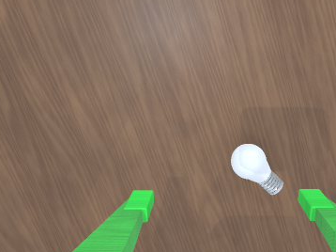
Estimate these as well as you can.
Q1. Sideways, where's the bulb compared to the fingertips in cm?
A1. 2.3 to the right

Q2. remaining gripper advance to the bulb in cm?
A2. 4.0

